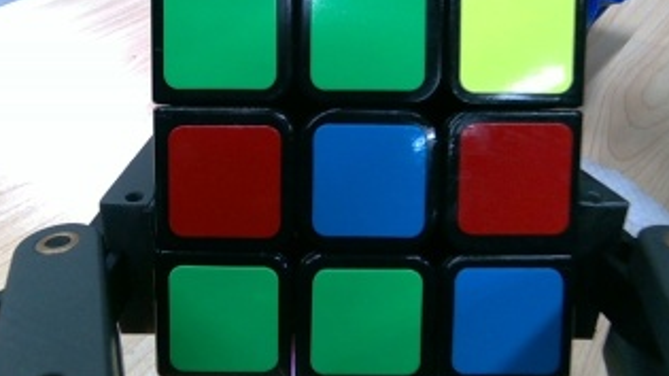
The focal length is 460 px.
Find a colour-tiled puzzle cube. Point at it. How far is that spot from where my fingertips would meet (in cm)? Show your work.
Where the fingertips would meet: at (331, 155), depth ~ 11.2 cm
Colour-tiled puzzle cube: at (368, 83), depth ~ 6.6 cm
Forward = object depth - fingertip depth = 6.6 - 11.2 = -4.6 cm
Right of the fingertips ~ 0.1 cm
Down from the fingertips ~ -1.1 cm
Total distance = sqrt(forward**2 + right**2 + down**2) = sqrt((-4.6)**2 + 0.1**2 + (-1.1)**2) = 4.7 cm
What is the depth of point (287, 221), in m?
0.069
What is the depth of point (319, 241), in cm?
6.9
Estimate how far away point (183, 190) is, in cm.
6.9
